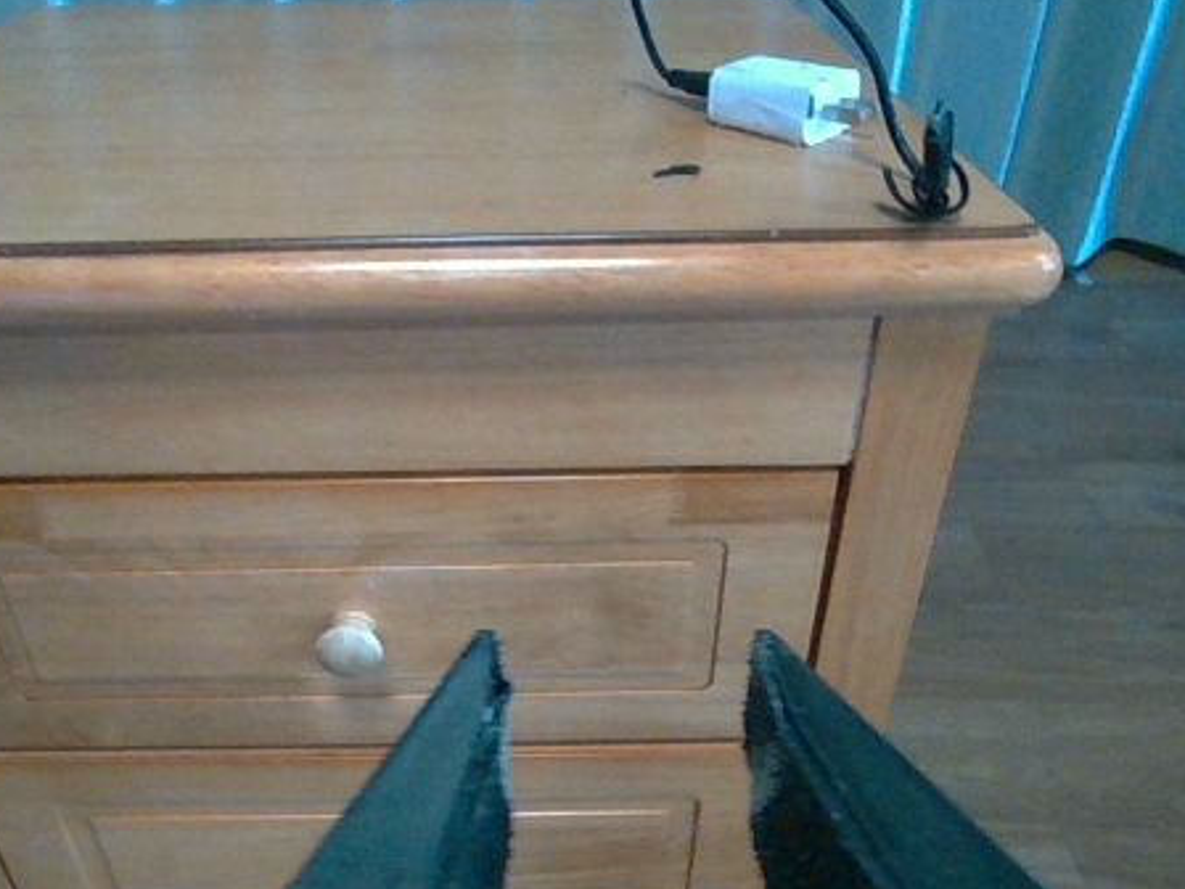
Prompt: Going by the photo, to move the small round knob to where the white plug is, would you go right or left?
Response: right

Prompt: In the picture, does the path from the white plug to the small round knob go down or up?
Response: down

Prompt: Does the small round knob measure wider than 1.4 cm?
Response: yes

